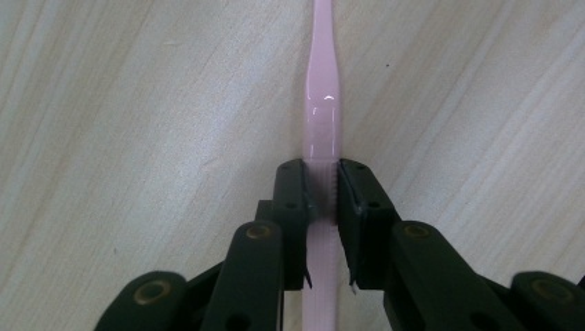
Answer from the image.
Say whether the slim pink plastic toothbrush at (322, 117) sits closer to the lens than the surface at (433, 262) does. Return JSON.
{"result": false}
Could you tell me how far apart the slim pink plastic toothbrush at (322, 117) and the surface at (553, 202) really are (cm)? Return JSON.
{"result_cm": 9.4}
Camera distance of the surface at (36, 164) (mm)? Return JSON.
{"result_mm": 108}
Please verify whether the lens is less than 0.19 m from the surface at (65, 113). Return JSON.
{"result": true}
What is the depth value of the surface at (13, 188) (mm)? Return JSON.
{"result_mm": 109}
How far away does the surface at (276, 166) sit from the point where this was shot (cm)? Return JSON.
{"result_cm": 11.0}
